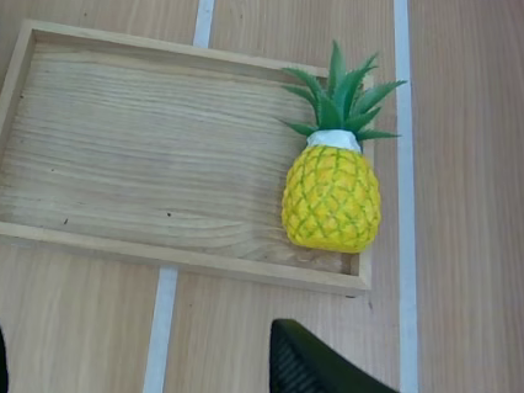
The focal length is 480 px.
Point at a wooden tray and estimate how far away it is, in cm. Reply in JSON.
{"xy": [140, 149], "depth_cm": 33.9}
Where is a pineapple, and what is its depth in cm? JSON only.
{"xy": [331, 192], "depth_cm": 27.8}
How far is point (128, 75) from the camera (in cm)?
35.5
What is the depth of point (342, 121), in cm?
29.5
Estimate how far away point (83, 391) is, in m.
0.296
